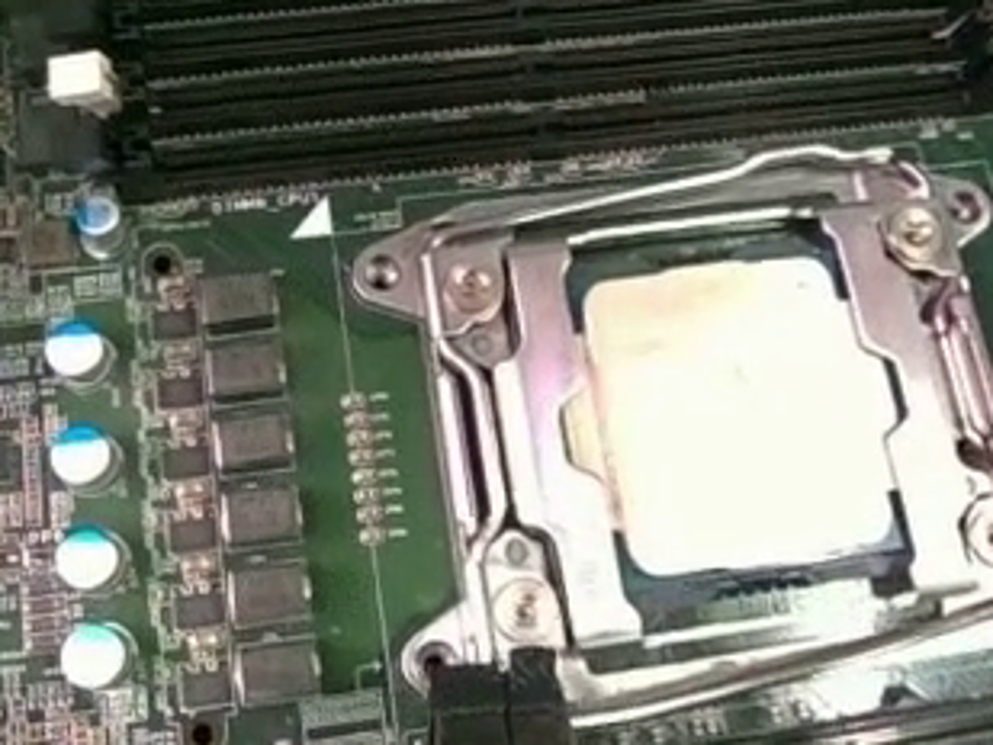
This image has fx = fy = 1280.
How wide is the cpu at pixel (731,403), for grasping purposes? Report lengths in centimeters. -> 4.5 cm.
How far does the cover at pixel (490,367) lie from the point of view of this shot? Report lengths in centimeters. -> 18.6 cm.
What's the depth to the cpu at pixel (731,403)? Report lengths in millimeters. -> 182 mm.
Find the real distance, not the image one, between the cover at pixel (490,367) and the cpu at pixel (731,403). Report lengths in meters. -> 0.035 m.
